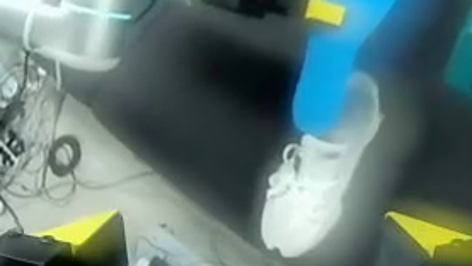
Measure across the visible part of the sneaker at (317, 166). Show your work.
Physical size ~ 27.8 cm
Opposite edges: (280, 253), (358, 73)
Apparent size = sqrt((358 - 280)**2 + (253 - 73)**2) = 196 px
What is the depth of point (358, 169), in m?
0.551
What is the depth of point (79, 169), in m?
1.473
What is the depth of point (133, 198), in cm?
137.5
